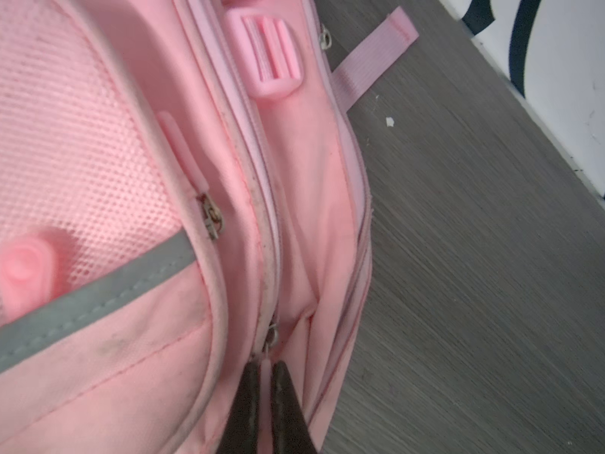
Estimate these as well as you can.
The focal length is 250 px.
(1) From the camera's point of view, is the spot at pixel (16, 410) or the spot at pixel (521, 382) farther away?
Solution: Probably the spot at pixel (521, 382).
(2) I'd like the distance from the camera to the spot at pixel (351, 373). (Unit: millimetres)
Solution: The camera is 185 millimeters from the spot at pixel (351, 373).
(3) In this picture, how far from the camera is the spot at pixel (394, 29)? (Unit: millimetres)
Solution: Maybe 214 millimeters.
(4) Would you say the spot at pixel (554, 162) or the spot at pixel (163, 87) is farther from the camera?
Solution: The more distant is the spot at pixel (554, 162).
(5) How far off is the spot at pixel (214, 341) from whoever took this picture? (Unit: millimetres)
Solution: Roughly 85 millimeters from the viewpoint.
(6) distance the spot at pixel (394, 29) and the spot at pixel (521, 382)
(Unit: millimetres)
Solution: Best guess: 292 millimeters.
(7) how far away is the spot at pixel (554, 162) from the spot at pixel (16, 410)
(Unit: millimetres)
Solution: Looks like 392 millimeters.
